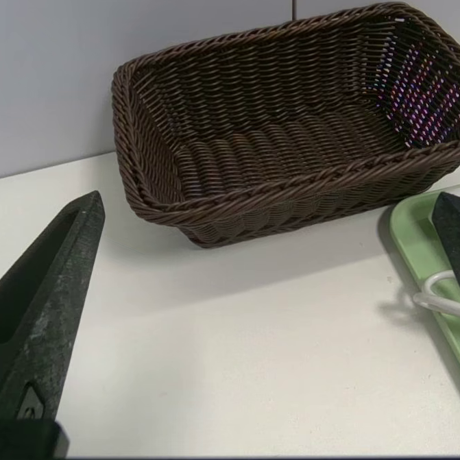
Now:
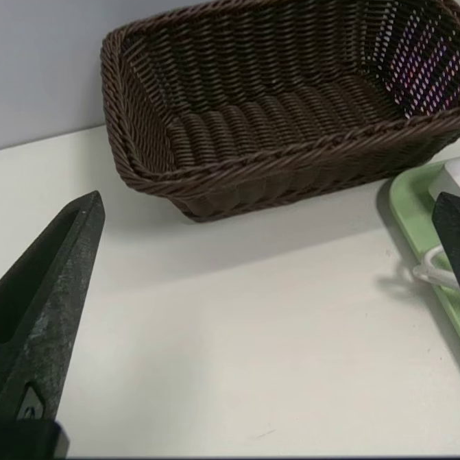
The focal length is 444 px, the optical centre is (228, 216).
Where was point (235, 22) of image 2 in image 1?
[240, 56]
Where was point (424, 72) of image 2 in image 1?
[422, 103]
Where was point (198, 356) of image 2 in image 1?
[204, 381]
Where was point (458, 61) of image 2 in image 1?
[455, 94]
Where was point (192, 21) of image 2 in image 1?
[199, 55]
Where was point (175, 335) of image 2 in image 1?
[181, 359]
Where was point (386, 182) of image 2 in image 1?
[388, 209]
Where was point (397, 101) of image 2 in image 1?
[398, 129]
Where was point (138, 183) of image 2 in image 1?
[147, 213]
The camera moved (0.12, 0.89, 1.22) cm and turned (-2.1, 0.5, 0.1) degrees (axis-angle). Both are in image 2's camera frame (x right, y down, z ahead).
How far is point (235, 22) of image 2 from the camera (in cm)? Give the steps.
Match in image 1: (240, 56)
Lens distortion: small
Corrected for the turn = (240, 56) rotated by (2.1, -0.5, -0.1) degrees = (236, 37)
Disparity in y = 37 - 22 = 15 px
Pixels from centre = 37 - 216 = -179 px
Depth = (focal length * move down - pixels from centre * move ahead) / disparity = (444 * 0.89 - (-179) * 1.22) / 15 = (395.16 - (-218.38)) / 15 = 613.54 / 15 = 40.9 cm
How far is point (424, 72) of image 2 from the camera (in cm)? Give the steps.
Match in image 1: (422, 103)
Lens distortion: small
Corrected for the turn = (422, 103) rotated by (2.1, -0.5, -0.1) degrees = (419, 86)
Disparity in y = 86 - 72 = 14 px
Pixels from centre = 86 - 216 = -130 px
Depth = (focal length * move down - pixels from centre * move ahead) / disparity = (444 * 0.89 - (-130) * 1.22) / 14 = (395.16 - (-158.6)) / 14 = 553.76 / 14 = 39.6 cm
